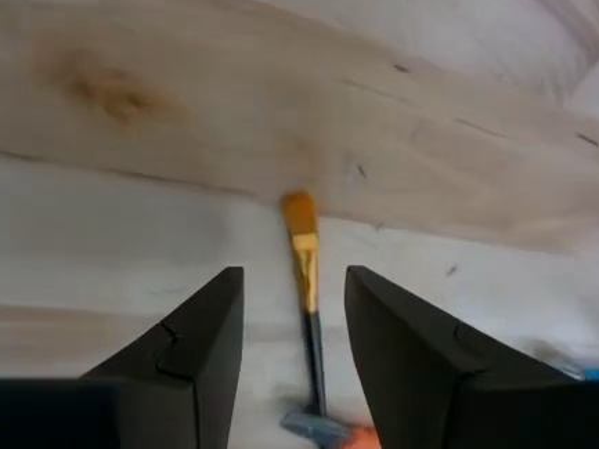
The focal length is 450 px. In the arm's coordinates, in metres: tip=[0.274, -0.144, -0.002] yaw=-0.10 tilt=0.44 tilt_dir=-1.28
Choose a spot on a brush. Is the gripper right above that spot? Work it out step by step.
Brush: pixel (300, 214)
Going straight down, the gripper lands at: (289, 253)
Offset right in the picture: about 0.003 m
Offset up in the picture: about 0.012 m
Picture right, in the arm's axes = (cos(yaw), sin(yaw)) = (cos(-0.10), sin(-0.10)) = (0.995, -0.100)
Picture up, in the arm's axes = (-sin(yaw), cos(yaw)) = (0.100, 0.995)
Move = offset right * picture right + offset up * picture up = 0.003 * (0.995, -0.100) + 0.012 * (0.100, 0.995) = (0.004, 0.012) m
New position = tip + move = (0.274, -0.144) + (0.004, 0.012) = (0.278, -0.132) m
Length of the move = sqrt(0.004^2 + 0.012^2) = 0.013 m
Lined up (within 0.02 m)? 0.013 < 0.02, so yes
